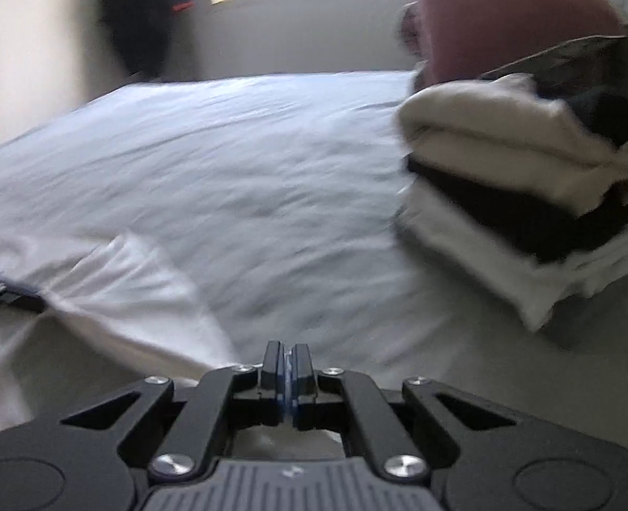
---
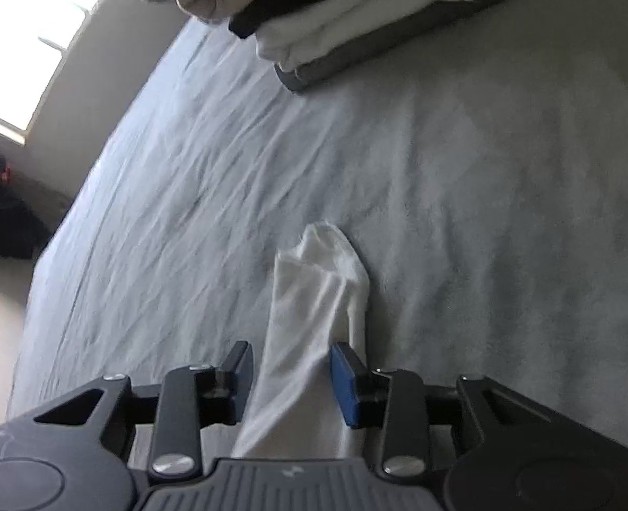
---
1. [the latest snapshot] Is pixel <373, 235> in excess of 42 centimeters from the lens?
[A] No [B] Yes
[A] No
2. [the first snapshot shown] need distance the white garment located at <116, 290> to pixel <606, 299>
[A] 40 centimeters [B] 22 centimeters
[A] 40 centimeters
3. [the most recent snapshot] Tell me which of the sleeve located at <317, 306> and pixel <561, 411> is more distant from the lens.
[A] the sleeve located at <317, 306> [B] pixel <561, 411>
[A] the sleeve located at <317, 306>
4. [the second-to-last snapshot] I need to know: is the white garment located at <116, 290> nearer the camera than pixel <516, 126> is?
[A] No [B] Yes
[A] No
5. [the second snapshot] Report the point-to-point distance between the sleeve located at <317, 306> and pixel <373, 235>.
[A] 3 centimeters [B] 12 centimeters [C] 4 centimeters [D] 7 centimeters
[C] 4 centimeters
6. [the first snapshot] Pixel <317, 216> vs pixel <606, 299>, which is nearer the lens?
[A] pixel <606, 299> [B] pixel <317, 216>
[A] pixel <606, 299>
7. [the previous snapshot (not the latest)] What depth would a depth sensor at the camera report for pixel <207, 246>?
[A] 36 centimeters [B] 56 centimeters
[A] 36 centimeters
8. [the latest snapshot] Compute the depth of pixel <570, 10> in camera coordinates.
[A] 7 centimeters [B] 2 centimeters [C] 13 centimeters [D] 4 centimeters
[C] 13 centimeters
